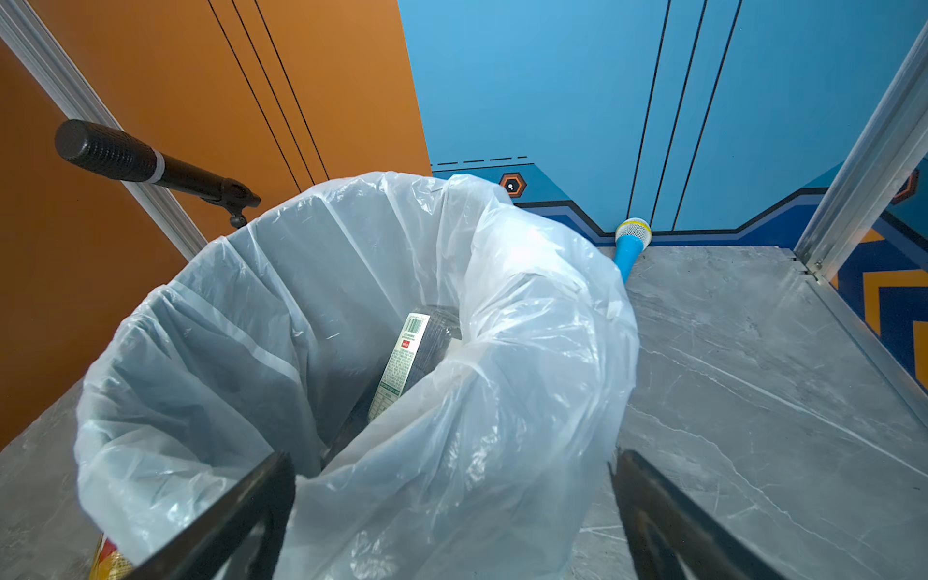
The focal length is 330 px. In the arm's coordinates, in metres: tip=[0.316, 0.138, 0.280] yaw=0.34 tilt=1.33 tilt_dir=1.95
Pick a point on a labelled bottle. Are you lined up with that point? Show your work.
Labelled bottle: at (411, 351)
Going straight down, the gripper lands at: (461, 494)
Error right in the image ≈ -0.058 m
Error up in the image ≈ 0.145 m
Image right, in the arm's axes = (cos(yaw), sin(yaw)) = (cos(0.34), sin(0.34)) = (0.943, 0.333)
Image up, in the arm's axes = (-sin(yaw), cos(yaw)) = (-0.333, 0.943)
Move = error right × image right + error up × image up = -0.058 × (0.943, 0.333) + 0.145 × (-0.333, 0.943) = (-0.103, 0.117) m
Target = tip + move = (0.316, 0.138) + (-0.103, 0.117) = (0.213, 0.255) m
Length of the move = √((-0.103)² + 0.117²) = 0.156 m
Lined up (within 0.02 m)? 0.156 ≥ 0.02, so no
